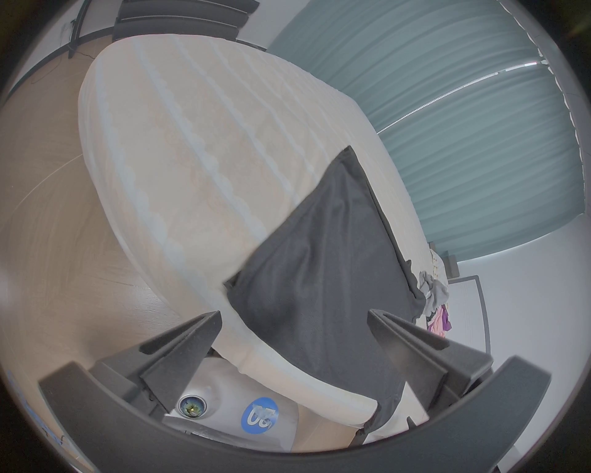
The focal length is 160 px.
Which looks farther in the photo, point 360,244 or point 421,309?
point 421,309

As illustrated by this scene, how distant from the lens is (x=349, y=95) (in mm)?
1149

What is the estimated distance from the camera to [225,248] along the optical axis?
139 mm

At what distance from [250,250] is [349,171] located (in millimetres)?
301

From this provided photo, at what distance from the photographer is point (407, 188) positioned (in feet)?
4.502

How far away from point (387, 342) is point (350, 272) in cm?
18.2

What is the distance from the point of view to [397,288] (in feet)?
1.231

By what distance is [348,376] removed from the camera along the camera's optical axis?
0.599 ft

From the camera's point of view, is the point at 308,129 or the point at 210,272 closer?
the point at 210,272

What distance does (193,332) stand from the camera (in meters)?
0.062

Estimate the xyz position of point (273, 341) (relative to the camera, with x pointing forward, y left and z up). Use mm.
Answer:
(137, 21, -101)

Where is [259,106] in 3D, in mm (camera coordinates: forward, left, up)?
(219, 59, 217)

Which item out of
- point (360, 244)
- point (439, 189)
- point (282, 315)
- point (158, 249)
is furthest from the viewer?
point (439, 189)

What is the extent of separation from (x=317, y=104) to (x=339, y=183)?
32.0cm

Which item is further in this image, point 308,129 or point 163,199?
point 308,129

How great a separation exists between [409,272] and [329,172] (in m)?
0.414

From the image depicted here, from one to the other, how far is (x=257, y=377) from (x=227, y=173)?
0.226 metres

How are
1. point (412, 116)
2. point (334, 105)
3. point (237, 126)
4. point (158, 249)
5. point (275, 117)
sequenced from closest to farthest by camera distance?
point (158, 249), point (237, 126), point (275, 117), point (334, 105), point (412, 116)

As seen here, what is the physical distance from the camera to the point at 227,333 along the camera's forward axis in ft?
0.418

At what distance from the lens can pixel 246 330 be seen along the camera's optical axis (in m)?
0.131

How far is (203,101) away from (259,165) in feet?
0.397

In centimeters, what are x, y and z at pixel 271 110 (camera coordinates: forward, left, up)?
(23.5, 4.1, 22.1)

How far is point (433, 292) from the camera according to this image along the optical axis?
0.560 m
